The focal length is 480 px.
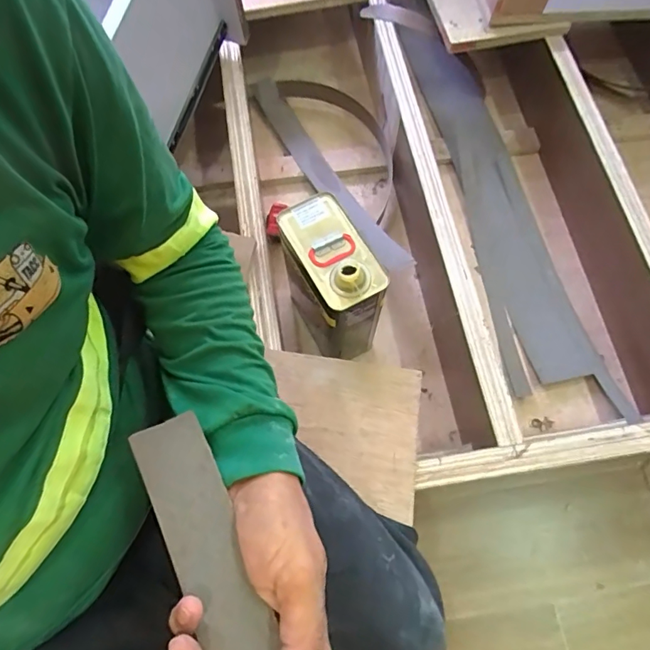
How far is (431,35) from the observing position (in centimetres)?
94.8

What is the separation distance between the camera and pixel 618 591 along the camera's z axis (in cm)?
86.4

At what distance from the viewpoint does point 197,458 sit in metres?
0.32

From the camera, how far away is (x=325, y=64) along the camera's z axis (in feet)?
3.53

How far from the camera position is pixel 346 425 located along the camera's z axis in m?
0.61

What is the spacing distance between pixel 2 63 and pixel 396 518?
0.55 metres

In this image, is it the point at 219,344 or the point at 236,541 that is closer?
the point at 236,541

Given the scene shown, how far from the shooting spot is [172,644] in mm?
270

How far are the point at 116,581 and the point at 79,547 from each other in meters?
0.06

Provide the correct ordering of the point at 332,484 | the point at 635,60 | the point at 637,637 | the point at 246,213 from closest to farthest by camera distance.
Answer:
the point at 332,484
the point at 246,213
the point at 637,637
the point at 635,60

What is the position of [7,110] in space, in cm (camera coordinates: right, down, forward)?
(-14.2, -9.6, 21.5)

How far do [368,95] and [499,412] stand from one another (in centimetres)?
77.5

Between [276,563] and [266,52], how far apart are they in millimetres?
1138

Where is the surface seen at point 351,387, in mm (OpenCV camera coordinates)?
(35, 82, 631)

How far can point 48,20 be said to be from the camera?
21.3 cm

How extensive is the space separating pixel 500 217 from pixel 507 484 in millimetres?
540

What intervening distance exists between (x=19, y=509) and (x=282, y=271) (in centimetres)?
61.1

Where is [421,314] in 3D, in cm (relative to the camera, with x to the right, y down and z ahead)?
(17.1, -1.8, 84.3)

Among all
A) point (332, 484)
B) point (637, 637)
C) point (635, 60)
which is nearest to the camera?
point (332, 484)

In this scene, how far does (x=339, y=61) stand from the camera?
106.6cm

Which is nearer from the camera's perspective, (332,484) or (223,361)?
(223,361)

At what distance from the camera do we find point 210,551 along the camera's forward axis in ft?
1.00

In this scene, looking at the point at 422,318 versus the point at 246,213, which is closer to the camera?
the point at 246,213
